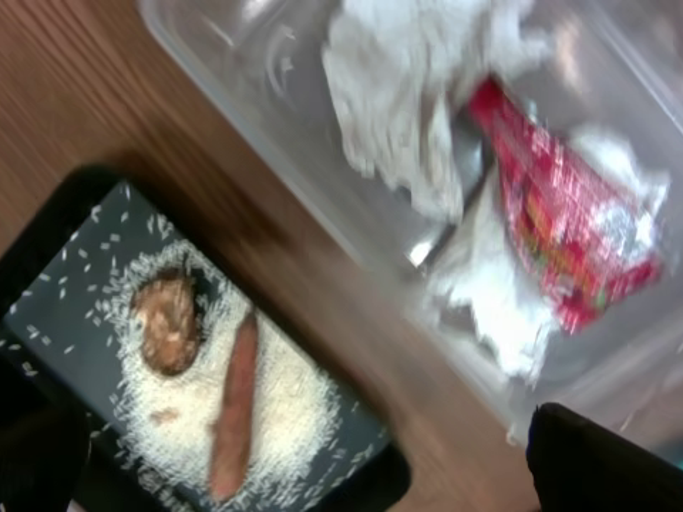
The spot at column 248, row 24 has a depth from the camera of 259 millimetres.
The spot at column 54, row 425 has a depth from the camera of 80 millimetres.
The spot at column 660, row 428 has a depth from the camera of 308 millimetres.
The spot at column 616, row 447 has a depth from the camera of 75 millimetres.
The spot at column 336, row 320 has a depth from the camera of 302 millimetres.
The spot at column 430, row 161 has a depth from the camera of 258 millimetres.
The distance separating the spot at column 616, row 447 and the spot at column 336, row 320 is roughly 232 millimetres.
